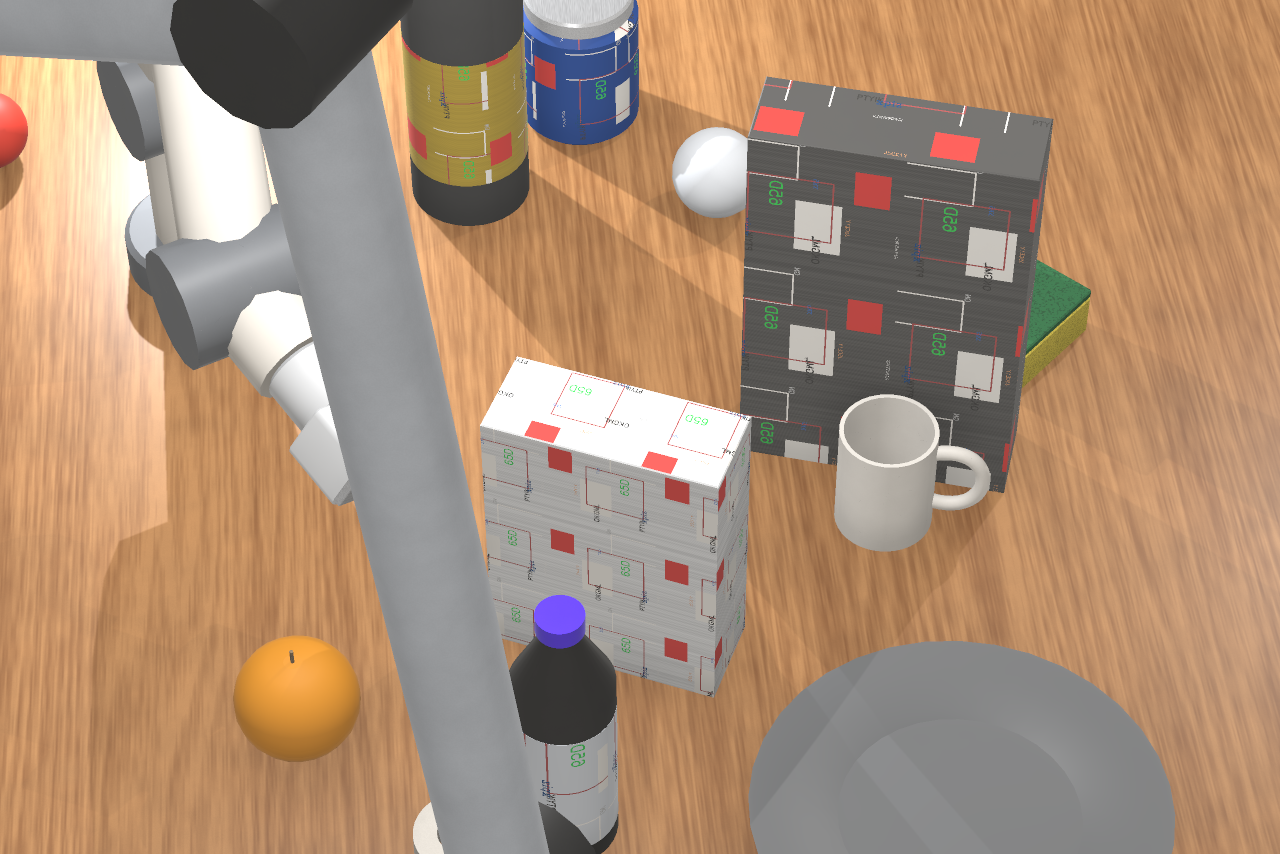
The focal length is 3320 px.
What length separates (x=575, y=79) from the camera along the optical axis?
246.2cm

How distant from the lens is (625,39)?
245.6 cm

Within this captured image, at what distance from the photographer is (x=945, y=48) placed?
2593 millimetres

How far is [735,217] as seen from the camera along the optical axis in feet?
8.08

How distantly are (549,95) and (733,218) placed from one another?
0.17 meters

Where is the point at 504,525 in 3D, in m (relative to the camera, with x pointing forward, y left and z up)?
(2.102, 0.086, -0.062)

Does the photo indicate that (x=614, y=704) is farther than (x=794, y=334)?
No

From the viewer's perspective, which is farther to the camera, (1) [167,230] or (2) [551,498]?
(1) [167,230]

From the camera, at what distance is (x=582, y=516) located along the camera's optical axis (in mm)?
2068

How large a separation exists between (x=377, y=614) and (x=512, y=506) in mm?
168

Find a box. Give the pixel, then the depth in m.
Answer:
[619, 519], 2.058 m

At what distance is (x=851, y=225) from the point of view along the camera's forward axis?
212.5 centimetres

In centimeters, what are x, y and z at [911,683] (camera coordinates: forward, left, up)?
(214.8, -17.6, -16.6)

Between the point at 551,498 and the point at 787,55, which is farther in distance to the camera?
the point at 787,55

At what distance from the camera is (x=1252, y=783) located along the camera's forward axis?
210.6 cm

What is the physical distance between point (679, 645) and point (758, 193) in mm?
294

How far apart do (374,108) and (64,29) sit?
5.92 inches

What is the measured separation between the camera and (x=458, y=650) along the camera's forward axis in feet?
5.62
